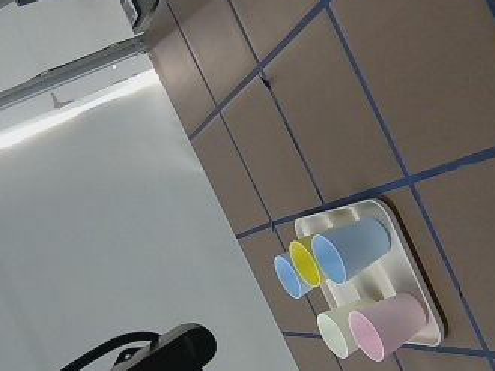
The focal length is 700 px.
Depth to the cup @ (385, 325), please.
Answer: 0.925 meters
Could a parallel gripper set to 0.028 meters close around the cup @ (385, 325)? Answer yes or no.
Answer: no
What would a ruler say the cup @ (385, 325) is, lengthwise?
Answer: 0.099 meters
